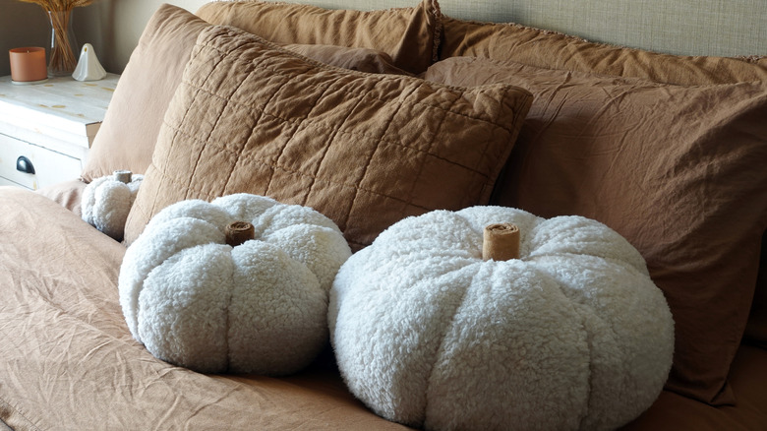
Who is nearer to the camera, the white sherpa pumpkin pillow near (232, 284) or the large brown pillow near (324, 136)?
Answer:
The white sherpa pumpkin pillow.
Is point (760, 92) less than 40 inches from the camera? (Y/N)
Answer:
N.
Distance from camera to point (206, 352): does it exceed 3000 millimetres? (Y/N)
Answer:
N.
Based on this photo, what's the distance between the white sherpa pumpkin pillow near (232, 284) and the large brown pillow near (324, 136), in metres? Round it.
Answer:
0.37 metres.
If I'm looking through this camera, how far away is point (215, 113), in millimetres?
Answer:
1837 millimetres.
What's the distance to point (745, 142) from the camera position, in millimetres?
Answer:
1505 millimetres.
